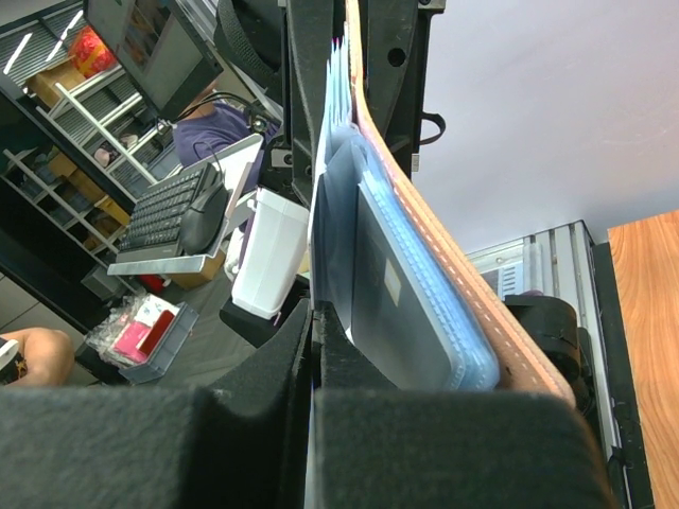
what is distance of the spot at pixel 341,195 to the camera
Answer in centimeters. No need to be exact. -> Measured from the camera, the spot at pixel 341,195 is 13 cm away.
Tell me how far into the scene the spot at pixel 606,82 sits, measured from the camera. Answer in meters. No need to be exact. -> The depth of the spot at pixel 606,82 is 0.56 m.
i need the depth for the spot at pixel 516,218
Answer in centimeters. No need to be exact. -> The camera is separated from the spot at pixel 516,218 by 72 cm.
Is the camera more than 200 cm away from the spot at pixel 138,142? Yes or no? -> yes
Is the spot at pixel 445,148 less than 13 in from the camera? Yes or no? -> no
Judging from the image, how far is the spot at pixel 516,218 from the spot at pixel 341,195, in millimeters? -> Between the spot at pixel 516,218 and the spot at pixel 341,195, the distance is 658 mm.
